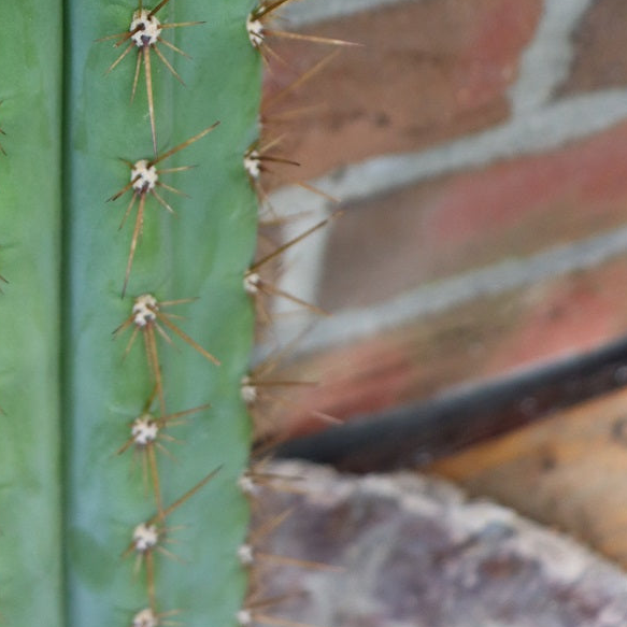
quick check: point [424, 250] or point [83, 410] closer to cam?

point [83, 410]

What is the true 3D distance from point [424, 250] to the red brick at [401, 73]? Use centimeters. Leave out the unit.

10.3

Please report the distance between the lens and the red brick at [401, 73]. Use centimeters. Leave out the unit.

76.5

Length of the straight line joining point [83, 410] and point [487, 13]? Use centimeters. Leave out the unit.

25.7

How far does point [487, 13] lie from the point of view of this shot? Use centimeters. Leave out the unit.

75.9

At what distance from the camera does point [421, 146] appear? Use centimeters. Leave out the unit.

79.5

